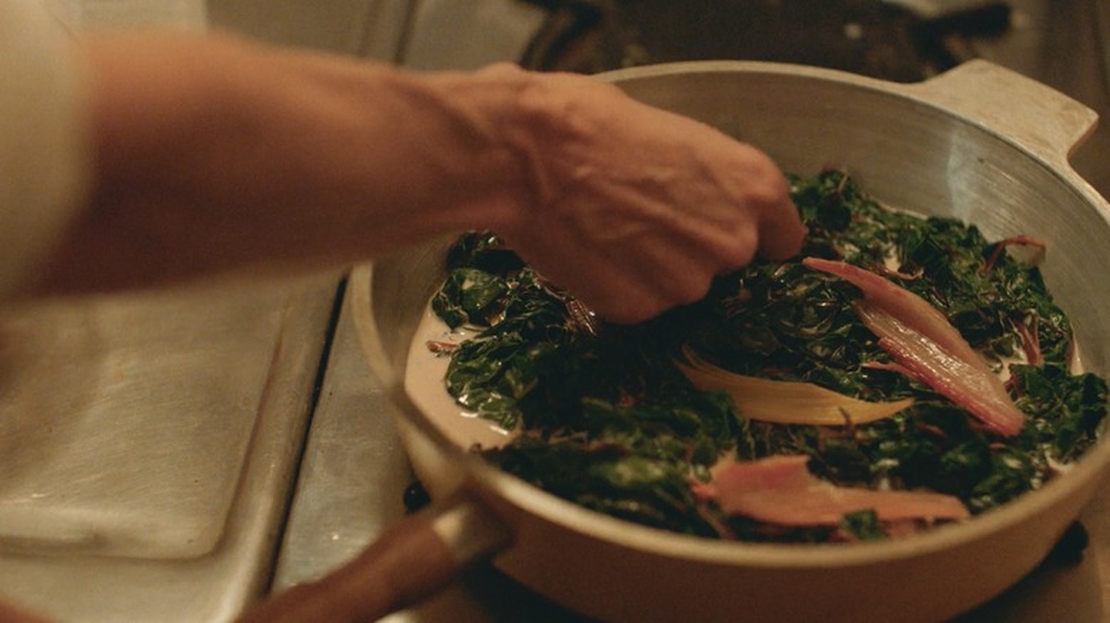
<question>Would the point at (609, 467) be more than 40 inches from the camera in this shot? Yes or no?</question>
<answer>no</answer>
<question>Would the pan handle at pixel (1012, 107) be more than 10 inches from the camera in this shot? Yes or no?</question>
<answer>yes</answer>
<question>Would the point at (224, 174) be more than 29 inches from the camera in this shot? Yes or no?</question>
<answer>no</answer>
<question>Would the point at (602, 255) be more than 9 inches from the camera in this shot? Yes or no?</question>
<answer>yes</answer>
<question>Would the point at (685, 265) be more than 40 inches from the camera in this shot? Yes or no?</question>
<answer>no</answer>
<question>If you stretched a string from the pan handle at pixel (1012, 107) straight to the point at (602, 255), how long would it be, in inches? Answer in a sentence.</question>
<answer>The distance from the pan handle at pixel (1012, 107) to the point at (602, 255) is 9.6 inches.</answer>
